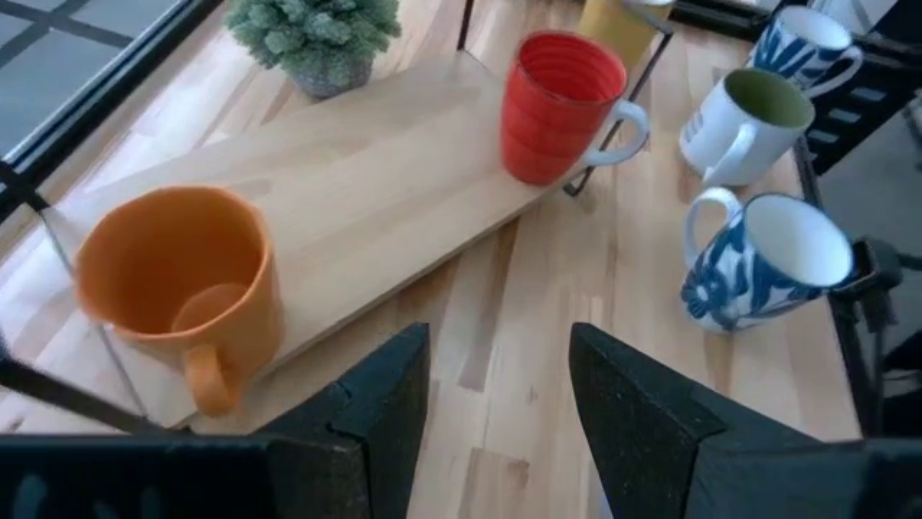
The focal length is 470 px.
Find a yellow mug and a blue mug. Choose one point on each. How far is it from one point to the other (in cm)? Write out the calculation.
Yellow mug: pixel (610, 26), depth ≈ 50.8 cm
Blue mug: pixel (804, 42), depth ≈ 50.6 cm
Offset across the image ≈ 21.4 cm
Depth offset = 50.8 − 50.6 = 0.2 cm
Straight-line distance = √(offset across the image² + depth offset²) = √(21.4² + 0.2²) = 21.4 cm
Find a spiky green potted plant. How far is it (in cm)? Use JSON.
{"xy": [319, 36], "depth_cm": 40.3}
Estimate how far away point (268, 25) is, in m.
0.400
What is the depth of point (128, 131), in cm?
43.3
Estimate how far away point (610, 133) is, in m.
0.427
